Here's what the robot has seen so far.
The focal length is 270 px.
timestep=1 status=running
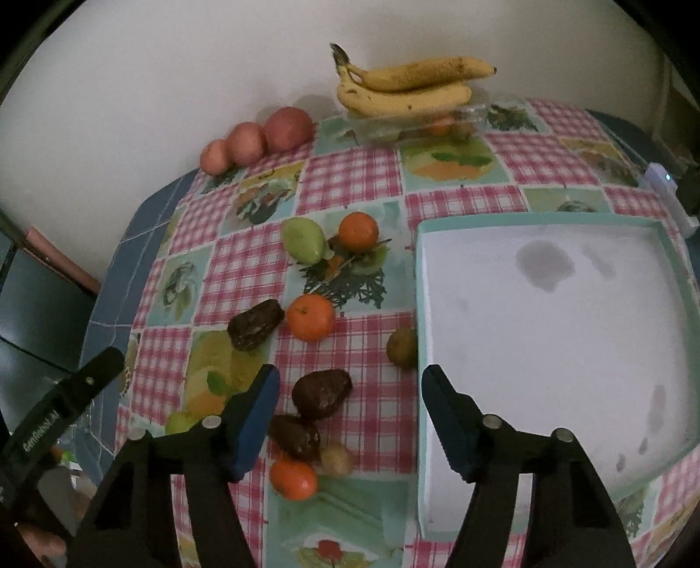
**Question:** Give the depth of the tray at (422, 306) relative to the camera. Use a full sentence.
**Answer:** The camera's distance to the tray at (422, 306) comes out to 18.6 cm.

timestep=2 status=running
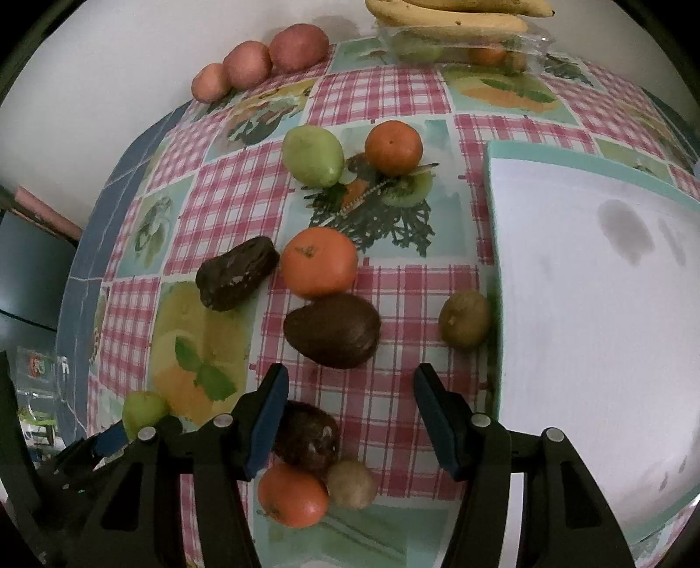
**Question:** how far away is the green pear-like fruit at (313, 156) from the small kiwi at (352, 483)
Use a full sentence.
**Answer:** Between the small kiwi at (352, 483) and the green pear-like fruit at (313, 156), the distance is 17.8 cm.

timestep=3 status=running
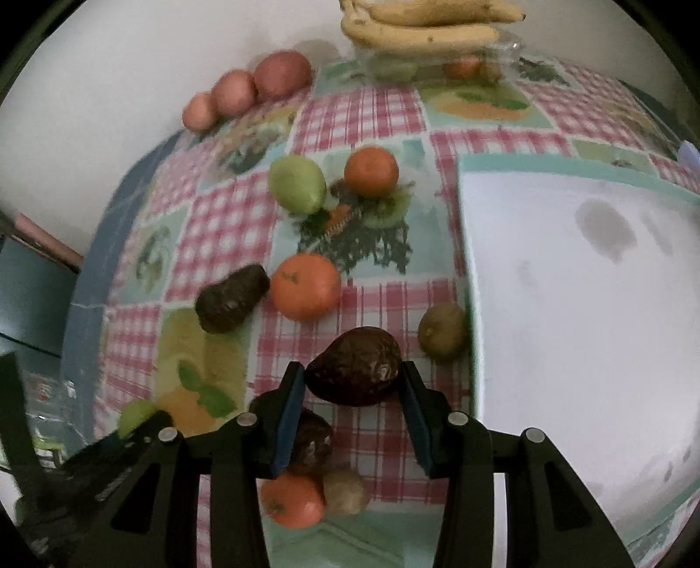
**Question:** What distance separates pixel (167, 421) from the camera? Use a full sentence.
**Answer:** The z-distance from the camera to pixel (167, 421) is 16.2 cm.

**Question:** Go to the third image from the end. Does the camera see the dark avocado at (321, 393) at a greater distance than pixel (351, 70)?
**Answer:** no

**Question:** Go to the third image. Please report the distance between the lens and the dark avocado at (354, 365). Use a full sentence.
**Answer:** From where the picture was taken, the dark avocado at (354, 365) is about 9.8 cm away.

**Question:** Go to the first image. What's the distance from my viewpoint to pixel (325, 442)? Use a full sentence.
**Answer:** Judging by eye, pixel (325, 442) is 18.5 cm from the camera.

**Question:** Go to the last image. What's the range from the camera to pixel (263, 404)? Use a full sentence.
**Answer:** Pixel (263, 404) has a depth from the camera of 8.3 cm.

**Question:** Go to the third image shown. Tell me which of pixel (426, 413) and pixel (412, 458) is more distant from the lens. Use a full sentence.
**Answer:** When pixel (426, 413) and pixel (412, 458) are compared by camera distance, the farther is pixel (412, 458).

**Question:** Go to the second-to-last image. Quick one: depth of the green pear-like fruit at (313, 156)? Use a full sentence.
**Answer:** The camera's distance to the green pear-like fruit at (313, 156) comes out to 14.6 cm.

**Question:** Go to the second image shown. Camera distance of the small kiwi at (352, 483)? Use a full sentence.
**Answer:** From where the picture was taken, the small kiwi at (352, 483) is about 10.0 cm away.

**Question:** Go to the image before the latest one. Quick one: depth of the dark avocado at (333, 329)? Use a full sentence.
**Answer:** The dark avocado at (333, 329) appears at a camera distance of 11.2 cm.

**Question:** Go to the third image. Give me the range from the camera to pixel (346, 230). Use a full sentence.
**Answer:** The camera is separated from pixel (346, 230) by 17.5 cm.

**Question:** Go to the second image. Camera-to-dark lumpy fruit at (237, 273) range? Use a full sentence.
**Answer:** From the lens, the dark lumpy fruit at (237, 273) is about 14.4 cm away.

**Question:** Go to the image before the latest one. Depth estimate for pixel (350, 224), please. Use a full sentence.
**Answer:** From the lens, pixel (350, 224) is about 16.0 cm away.

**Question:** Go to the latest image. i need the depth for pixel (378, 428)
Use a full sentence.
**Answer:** The depth of pixel (378, 428) is 12.9 cm.

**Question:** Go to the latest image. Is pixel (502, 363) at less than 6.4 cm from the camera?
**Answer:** no

